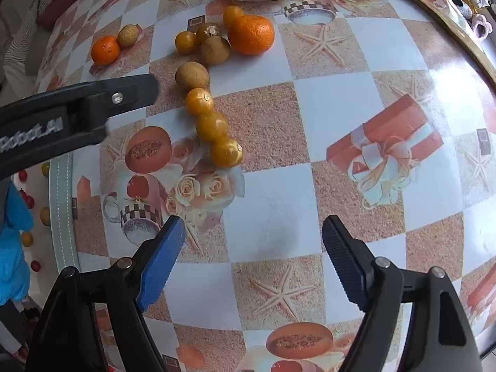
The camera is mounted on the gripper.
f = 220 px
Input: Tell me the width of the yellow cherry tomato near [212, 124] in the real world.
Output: 2.2 centimeters
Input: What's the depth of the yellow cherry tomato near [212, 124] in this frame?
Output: 14.3 centimeters
